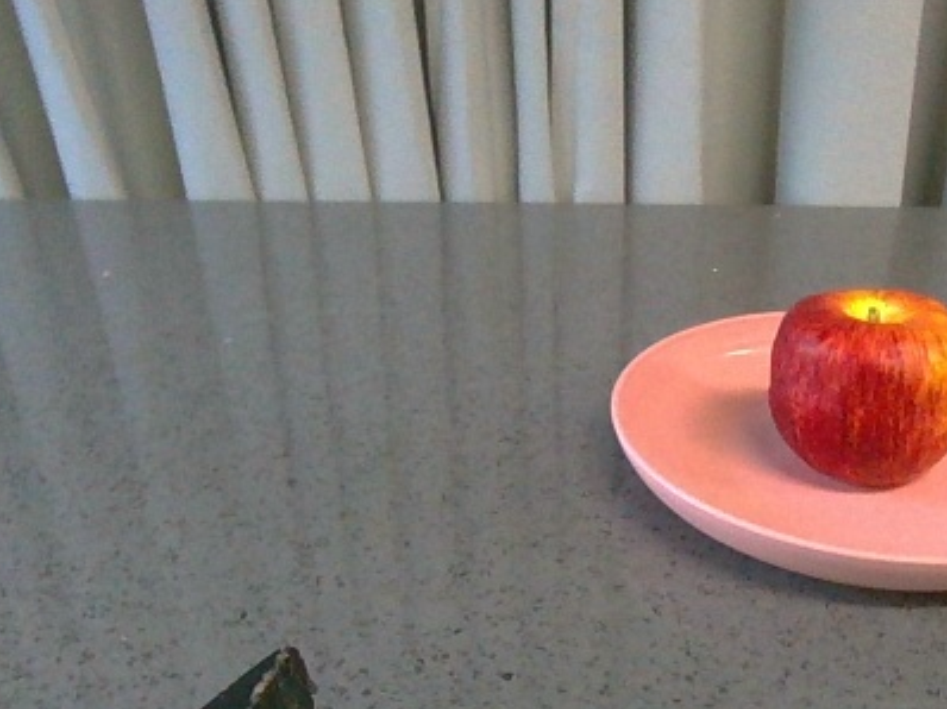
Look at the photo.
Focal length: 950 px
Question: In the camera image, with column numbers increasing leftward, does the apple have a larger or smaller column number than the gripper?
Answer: Smaller

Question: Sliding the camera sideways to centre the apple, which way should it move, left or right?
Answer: Right

